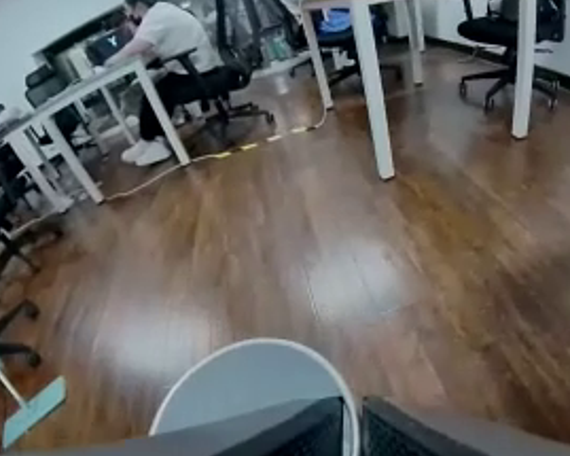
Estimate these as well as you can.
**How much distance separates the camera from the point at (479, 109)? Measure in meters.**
about 1.40 meters

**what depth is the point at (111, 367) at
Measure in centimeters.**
about 94 centimeters

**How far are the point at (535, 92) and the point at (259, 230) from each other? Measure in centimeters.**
about 172 centimeters

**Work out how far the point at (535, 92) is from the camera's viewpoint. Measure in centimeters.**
about 139 centimeters

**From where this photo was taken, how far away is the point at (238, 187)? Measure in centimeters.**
about 152 centimeters

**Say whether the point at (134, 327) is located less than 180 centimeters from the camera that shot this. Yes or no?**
yes

